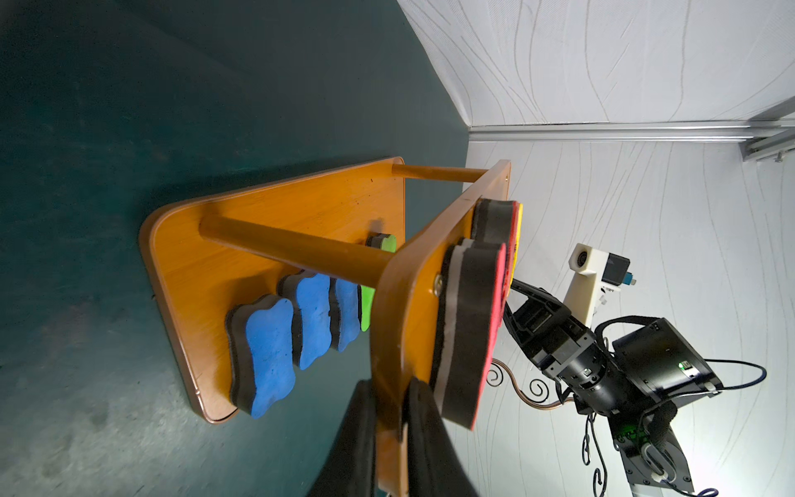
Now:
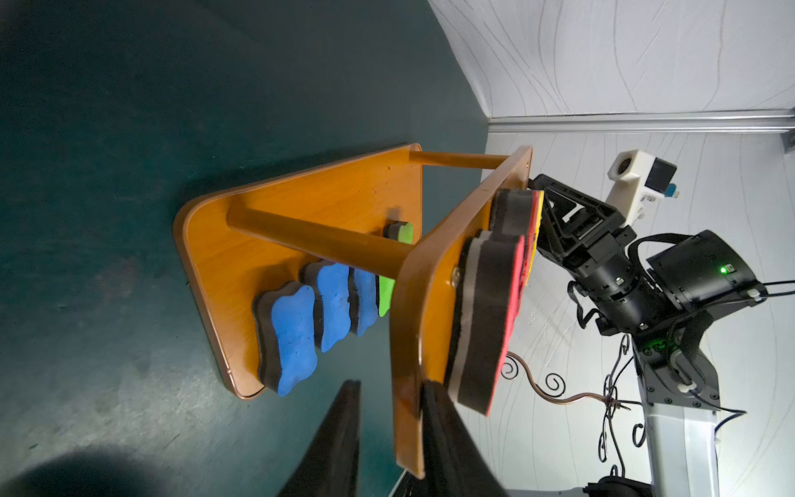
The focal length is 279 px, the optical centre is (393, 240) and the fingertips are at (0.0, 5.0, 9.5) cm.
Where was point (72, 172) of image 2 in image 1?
[8, 218]
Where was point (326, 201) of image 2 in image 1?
[307, 211]
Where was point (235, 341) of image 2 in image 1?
[205, 359]
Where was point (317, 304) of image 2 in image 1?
[296, 318]
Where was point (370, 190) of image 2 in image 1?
[353, 202]
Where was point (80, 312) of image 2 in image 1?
[22, 369]
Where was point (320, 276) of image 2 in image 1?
[300, 289]
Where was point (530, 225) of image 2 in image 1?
[511, 234]
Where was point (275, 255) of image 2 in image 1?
[251, 267]
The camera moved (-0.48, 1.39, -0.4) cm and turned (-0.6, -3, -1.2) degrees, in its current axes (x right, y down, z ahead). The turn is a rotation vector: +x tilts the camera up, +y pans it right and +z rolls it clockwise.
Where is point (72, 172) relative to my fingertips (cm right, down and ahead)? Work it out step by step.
In image 1: (8, 218)
Lens distortion: small, but non-square pixels can throw off triangulation
Estimated depth ≈ 11.2 cm
Right of the camera = (x - centre x) * depth / focal length = (72 - 393) * 11.2 / 279 = -12.9 cm
Down from the camera = (y - centre y) * depth / focal length = (172 - 240) * 11.2 / 279 = -2.7 cm
Offset = (right, down, depth) - fingertips = (-12.9, -2.7, 11.2) - (0.0, 5.0, 9.5) = (-12.9, -7.7, 1.7) cm
Would closing now pinch that exact spot? no
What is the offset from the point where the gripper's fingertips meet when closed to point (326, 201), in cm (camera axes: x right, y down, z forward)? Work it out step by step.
In image 1: (307, 211)
Lens distortion: small, but non-square pixels can throw off triangulation
Estimated depth ≈ 23.3 cm
Right of the camera ≈ -5.5 cm
Down from the camera ≈ -3.1 cm
Offset = (right, down, depth) - fingertips = (-5.5, -3.1, 23.3) - (0.0, 5.0, 9.5) = (-5.5, -8.1, 13.8) cm
Would closing now pinch that exact spot? no
